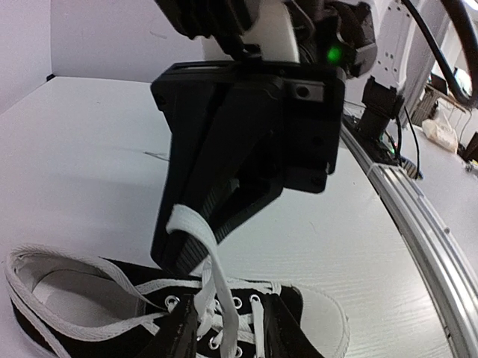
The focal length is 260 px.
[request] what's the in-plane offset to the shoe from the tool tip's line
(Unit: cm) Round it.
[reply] 10 cm to the left, 5 cm down
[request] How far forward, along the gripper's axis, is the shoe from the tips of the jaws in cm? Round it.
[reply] 2 cm
